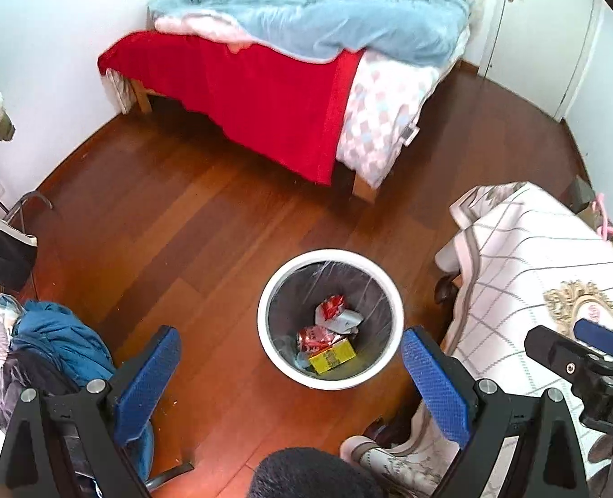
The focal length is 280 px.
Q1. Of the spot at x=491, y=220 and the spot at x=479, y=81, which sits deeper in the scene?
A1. The spot at x=479, y=81.

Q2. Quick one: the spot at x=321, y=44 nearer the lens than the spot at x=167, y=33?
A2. Yes.

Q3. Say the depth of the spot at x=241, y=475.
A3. 49.5 centimetres.

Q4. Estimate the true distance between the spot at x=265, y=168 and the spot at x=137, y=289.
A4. 62.4 centimetres.

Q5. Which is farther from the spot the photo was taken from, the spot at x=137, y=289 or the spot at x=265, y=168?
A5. The spot at x=265, y=168.

